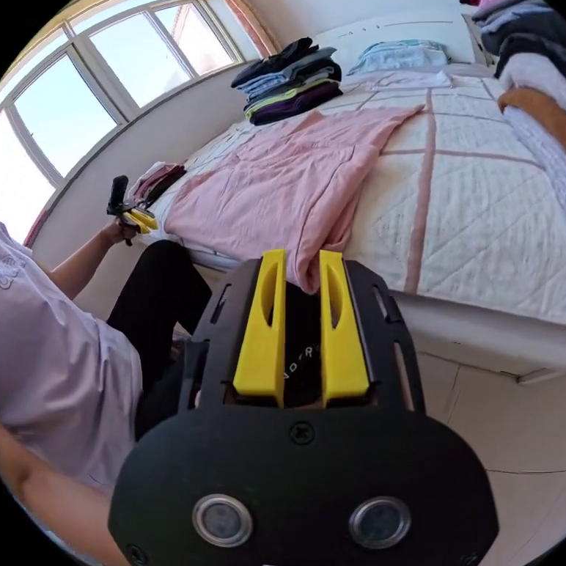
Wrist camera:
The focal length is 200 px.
Straight-line distance, the surface at (243, 101) to the surface at (386, 241), in centimetres?
Answer:
197.9 centimeters
From the camera's point of view, which is nearer: the surface at (337, 346) or the surface at (386, 241)?
Answer:
the surface at (337, 346)
For this image, is the surface at (484, 234) less than 8 centimeters away from the camera?
Answer:
no
distance from camera to the surface at (163, 188), in centimetres?
Answer:
80.4 centimeters
